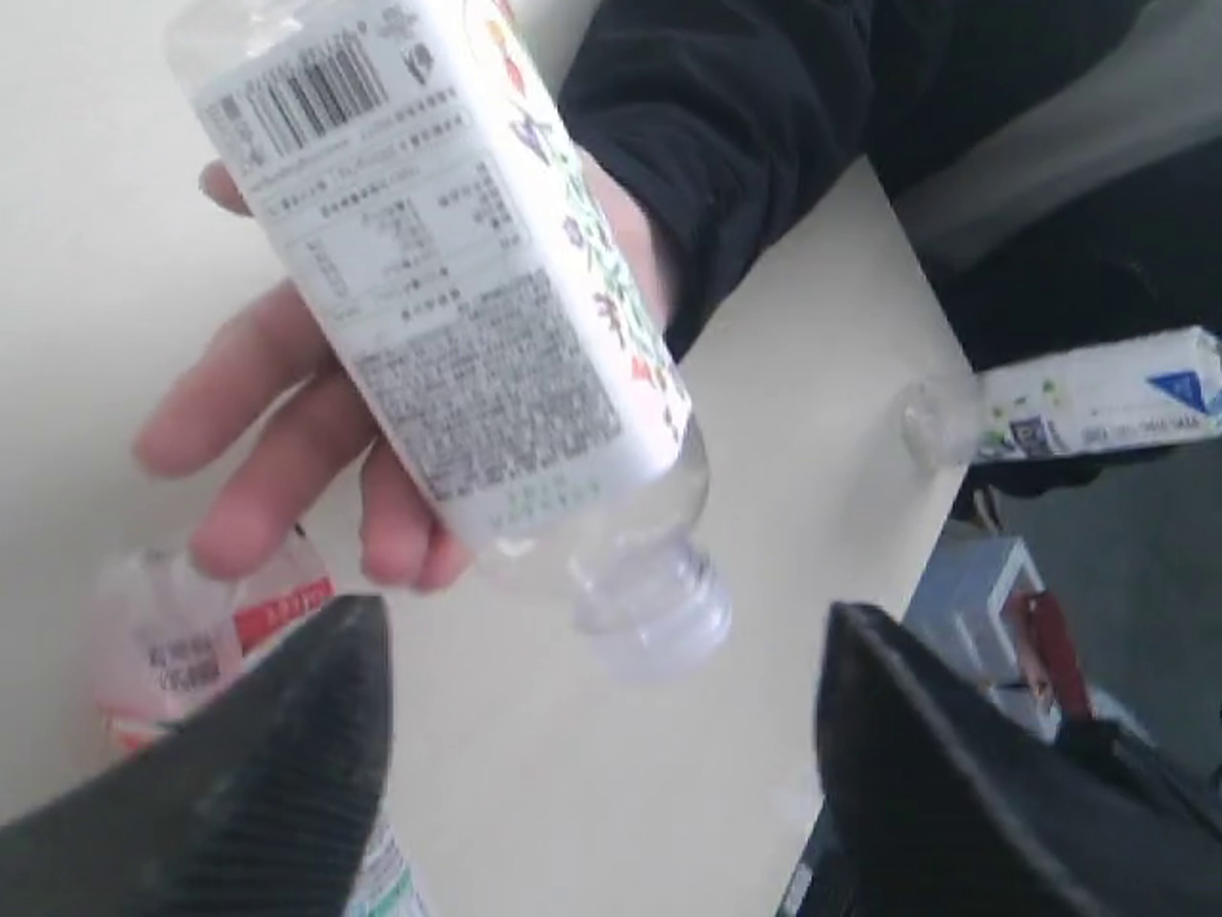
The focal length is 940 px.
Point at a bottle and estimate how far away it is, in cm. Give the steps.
Pixel: (1138, 392)
Edge pixels: (1055, 354), (1072, 456)
Apparent size = sqrt((1072 - 1055)^2 + (456 - 354)^2) = 103 px
True size ≈ 6.1 cm
Depth = focal length * true size / apparent size = 940 * 6.1 / 103 = 55.7 cm
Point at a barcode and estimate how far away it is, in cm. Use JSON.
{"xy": [319, 90], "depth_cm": 14.5}
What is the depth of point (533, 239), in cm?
15.2
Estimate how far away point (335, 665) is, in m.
0.096
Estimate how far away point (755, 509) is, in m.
0.493
